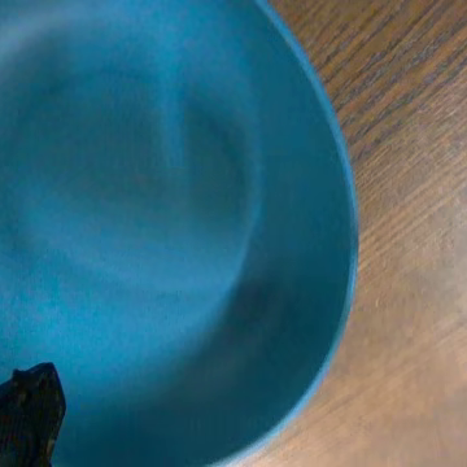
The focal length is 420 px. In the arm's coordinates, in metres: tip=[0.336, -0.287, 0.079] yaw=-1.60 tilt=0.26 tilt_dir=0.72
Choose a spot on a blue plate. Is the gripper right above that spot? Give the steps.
Blue plate: at (104, 201)
Going straight down, the gripper lands at: (296, 282)
Error right in the picture ≈ -0.089 m
Error up in the picture ≈ 0.024 m
Picture right, in the arm's axes = (cos(yaw), sin(yaw)) = (cos(-1.60), sin(-1.60)) = (-0.029, -1.000)
Picture up, in the arm's axes = (-sin(yaw), cos(yaw)) = (1.000, -0.029)
Move = error right × picture right + error up × picture up = -0.089 × (-0.029, -1.000) + 0.024 × (1.000, -0.029) = (0.027, 0.088) m
New position = tip + move = (0.336, -0.287) + (0.027, 0.088) = (0.363, -0.199) m
Distance to move = √(0.027² + 0.088²) = 0.092 m
Lined up (within 0.02 m)? 0.092 ≥ 0.02, so no
